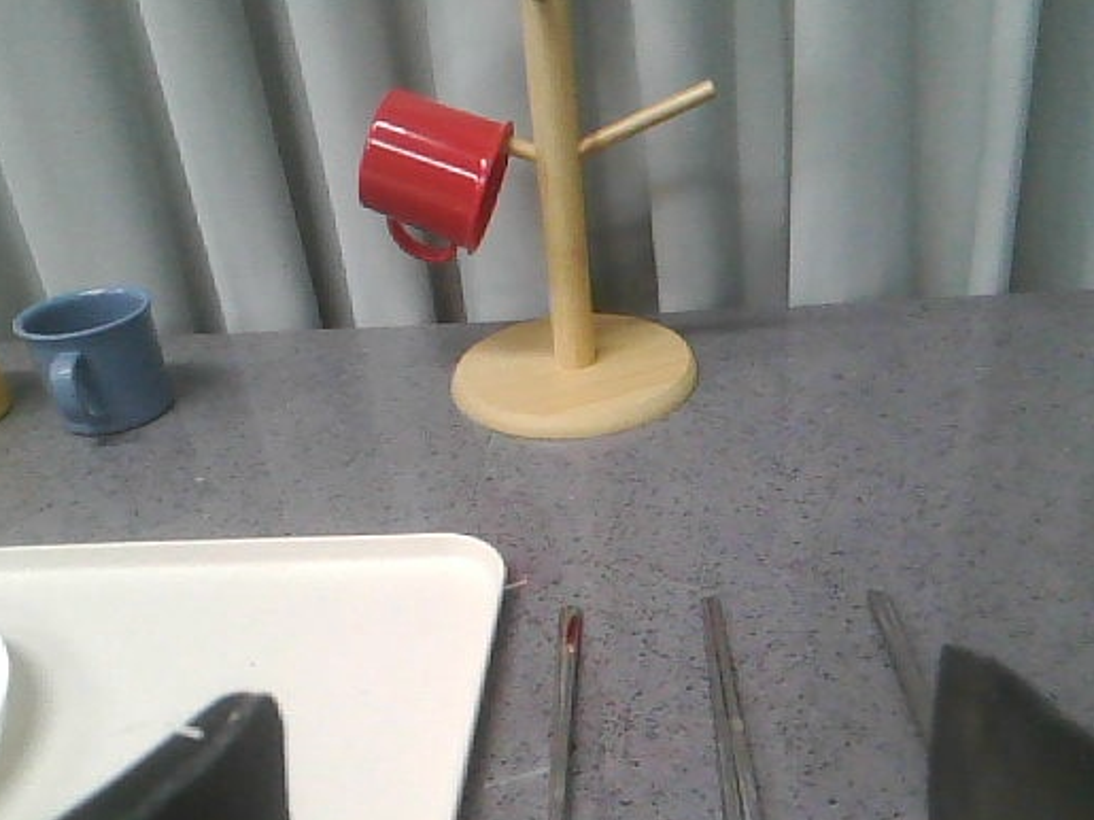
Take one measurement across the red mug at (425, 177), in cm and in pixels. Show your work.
Actual size: about 7.3 cm
Edge pixels: (362, 158), (496, 200)
Size in pixels = sqrt((496 - 362)^2 + (200 - 158)^2) = 140 px
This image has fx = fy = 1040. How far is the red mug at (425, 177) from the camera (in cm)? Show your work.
Depth = focal length * actual size / size in pixels = 1040 * 7.3 / 140 = 54.2 cm
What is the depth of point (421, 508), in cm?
53.2
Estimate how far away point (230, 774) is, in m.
0.099
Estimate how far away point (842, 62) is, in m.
0.629
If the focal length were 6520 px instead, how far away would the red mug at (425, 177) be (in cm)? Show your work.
Depth = focal length * actual size / size in pixels = 6520 * 7.3 / 140 = 340.0 cm
